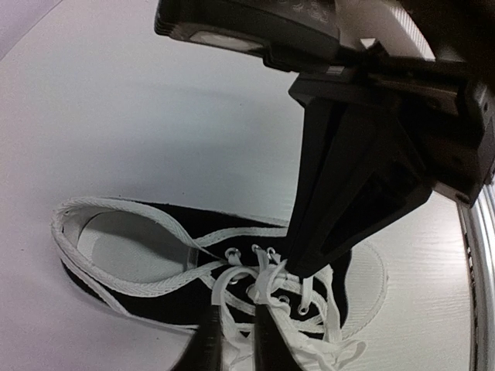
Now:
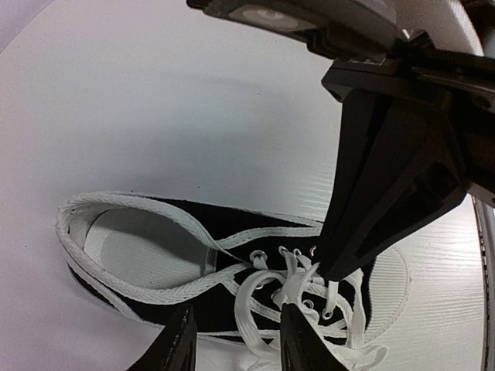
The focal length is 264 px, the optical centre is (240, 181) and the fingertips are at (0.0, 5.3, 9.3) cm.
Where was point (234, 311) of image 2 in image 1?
[211, 304]
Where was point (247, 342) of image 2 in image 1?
[225, 334]
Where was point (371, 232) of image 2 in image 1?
[334, 229]
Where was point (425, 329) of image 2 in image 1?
[406, 326]
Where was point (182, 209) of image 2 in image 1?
[163, 211]
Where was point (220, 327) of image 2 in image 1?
[199, 320]
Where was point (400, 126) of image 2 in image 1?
[351, 131]
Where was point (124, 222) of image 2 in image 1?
[114, 225]
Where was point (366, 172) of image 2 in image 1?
[322, 174]
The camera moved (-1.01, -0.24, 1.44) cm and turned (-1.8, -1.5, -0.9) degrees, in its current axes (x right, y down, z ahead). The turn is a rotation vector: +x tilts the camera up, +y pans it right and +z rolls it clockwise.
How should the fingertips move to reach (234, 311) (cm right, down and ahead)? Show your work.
Match in image 1: (211, 304)
Lens distortion: large, but it has little effect on this depth
With the camera's turn undone = (211, 304) rotated by (1.8, 1.5, 0.9) degrees = (217, 293)
Disparity in y = 293 − 311 = -18 px
Pixels from centre = 293 − 181 = 112 px
Depth = (focal length × move down − pixels from centre × move ahead) ÷ disparity = (264 × (-0.24) − 112 × 1.44) ÷ (-18) = (-63.36 − 161.28) ÷ (-18) = -224.64 ÷ (-18) = 12.5 cm
Right of the camera ≈ -0.3 cm
Down from the camera ≈ 6.8 cm
Offset = (right, down, depth) − fingertips = (-0.3, 6.8, 12.5) − (0.0, 5.3, 9.3) = (-0.3, 1.5, 3.2) cm
If I closed now, would that point be between the fingertips? no
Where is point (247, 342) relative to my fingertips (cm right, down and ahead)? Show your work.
Match in image 1: (225, 334)
Lens distortion: too large to triangulate
Depth by eye ≈ 12.0 cm
Right of the camera ≈ 0.4 cm
Down from the camera ≈ 8.4 cm
Offset = (right, down, depth) − fingertips = (0.4, 8.4, 12.0) − (0.0, 5.3, 9.3) = (0.4, 3.1, 2.7) cm
If I closed now, would that point be between the fingertips? no
